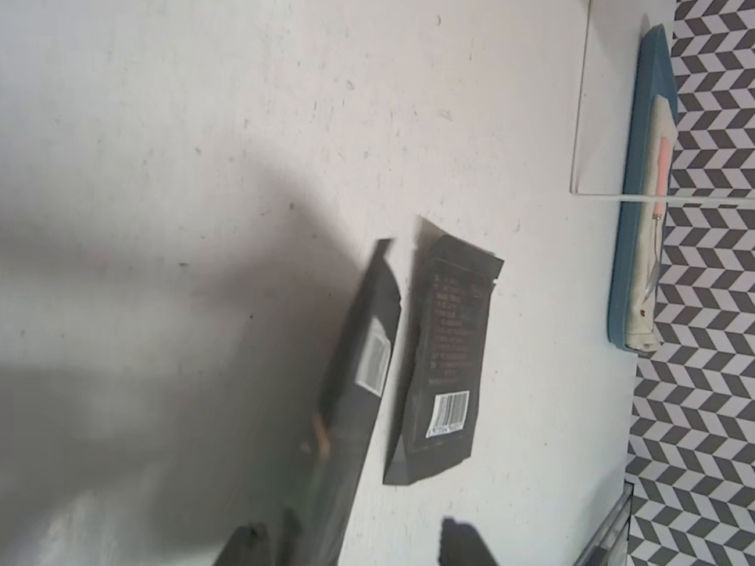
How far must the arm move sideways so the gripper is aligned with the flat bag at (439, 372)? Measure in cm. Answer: 4.6 cm to the right
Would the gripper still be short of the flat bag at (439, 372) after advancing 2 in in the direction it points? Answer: yep
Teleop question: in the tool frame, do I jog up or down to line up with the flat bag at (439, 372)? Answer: down
